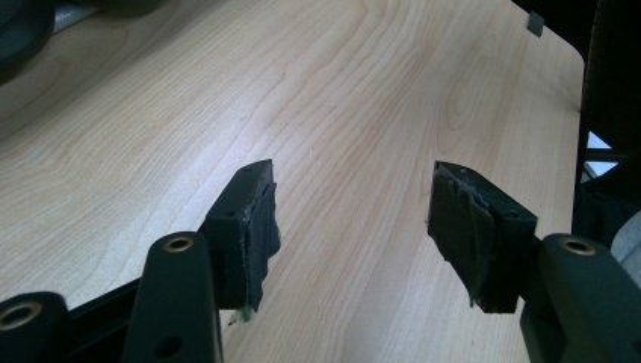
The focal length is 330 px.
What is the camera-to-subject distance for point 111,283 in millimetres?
145

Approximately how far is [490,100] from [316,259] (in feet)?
0.776

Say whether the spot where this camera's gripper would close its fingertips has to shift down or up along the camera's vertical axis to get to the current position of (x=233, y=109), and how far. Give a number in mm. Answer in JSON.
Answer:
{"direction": "up", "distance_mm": 52}

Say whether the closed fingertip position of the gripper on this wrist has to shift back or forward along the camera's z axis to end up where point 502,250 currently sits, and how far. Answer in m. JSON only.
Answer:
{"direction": "back", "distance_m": 0.043}

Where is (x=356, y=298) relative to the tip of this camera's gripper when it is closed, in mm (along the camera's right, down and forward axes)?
(10, 58, 67)

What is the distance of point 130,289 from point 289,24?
0.242m

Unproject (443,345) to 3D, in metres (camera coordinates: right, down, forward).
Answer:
(0.071, 0.093, 0.184)

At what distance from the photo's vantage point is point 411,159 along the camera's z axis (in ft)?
0.782

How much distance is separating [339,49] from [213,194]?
0.530 feet

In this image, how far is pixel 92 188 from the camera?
0.159 metres

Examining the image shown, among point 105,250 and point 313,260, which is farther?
point 313,260

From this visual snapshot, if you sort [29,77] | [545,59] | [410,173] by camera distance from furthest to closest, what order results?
[545,59]
[410,173]
[29,77]

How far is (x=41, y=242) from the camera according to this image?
143mm

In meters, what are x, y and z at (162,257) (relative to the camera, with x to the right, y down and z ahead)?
(-0.031, 0.015, 0.065)

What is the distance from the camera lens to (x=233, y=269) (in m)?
0.073

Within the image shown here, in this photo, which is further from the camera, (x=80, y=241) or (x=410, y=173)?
(x=410, y=173)

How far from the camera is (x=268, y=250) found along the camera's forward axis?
0.299 feet

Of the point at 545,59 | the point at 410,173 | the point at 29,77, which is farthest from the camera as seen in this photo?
the point at 545,59

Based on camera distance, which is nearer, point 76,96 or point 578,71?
point 76,96

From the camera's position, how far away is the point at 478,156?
0.265 meters

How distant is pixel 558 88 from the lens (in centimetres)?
36.3

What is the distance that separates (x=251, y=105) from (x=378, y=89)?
0.344 ft

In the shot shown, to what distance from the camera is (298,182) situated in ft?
0.652

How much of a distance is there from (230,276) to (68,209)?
0.410 ft

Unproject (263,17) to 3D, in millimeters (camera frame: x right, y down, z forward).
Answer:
(-43, -127, 253)

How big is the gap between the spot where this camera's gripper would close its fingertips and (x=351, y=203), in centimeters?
9.3

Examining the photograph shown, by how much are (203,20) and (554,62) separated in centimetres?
39.6
